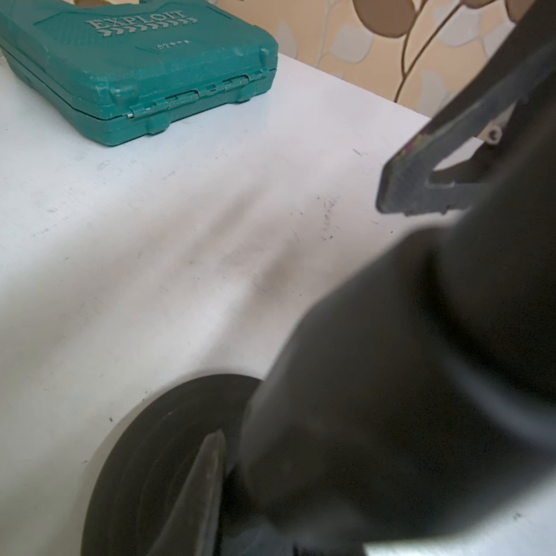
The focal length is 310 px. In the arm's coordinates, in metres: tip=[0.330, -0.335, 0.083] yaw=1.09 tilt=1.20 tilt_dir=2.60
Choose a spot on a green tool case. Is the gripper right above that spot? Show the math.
Green tool case: at (130, 66)
Spot straight below the gripper: (235, 493)
Gap right in the picture ≈ -0.110 m
Gap up in the picture ≈ 0.276 m
Picture right, in the arm's axes = (cos(yaw), sin(yaw)) = (cos(1.09), sin(1.09)) = (0.462, 0.887)
Picture up, in the arm's axes = (-sin(yaw), cos(yaw)) = (-0.887, 0.462)
Move = gap right × picture right + gap up × picture up = -0.110 × (0.462, 0.887) + 0.276 × (-0.887, 0.462) = (-0.296, 0.030) m
Target = tip + move = (0.330, -0.335) + (-0.296, 0.030) = (0.034, -0.305) m
Distance to move = √((-0.296)² + 0.030²) = 0.298 m
Lined up (within 0.02 m)? 0.298 ≥ 0.02, so no
